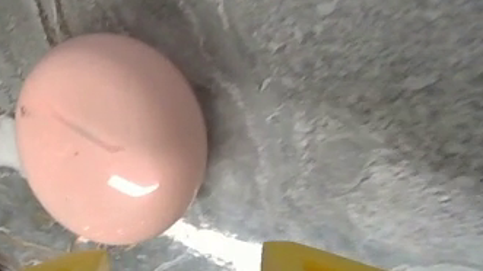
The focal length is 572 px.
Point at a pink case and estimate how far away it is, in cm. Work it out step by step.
Location: (114, 137)
Opposite edges: (29, 73), (190, 202)
Size in the image = sqrt((190 - 29)^2 + (202 - 73)^2) = 206 px
True size: about 4.5 cm
Depth = focal length * true size / size in the image = 572 * 4.5 / 206 = 12.5 cm
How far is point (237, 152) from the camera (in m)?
0.13
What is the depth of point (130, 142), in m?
0.11
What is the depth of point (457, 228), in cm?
10.8
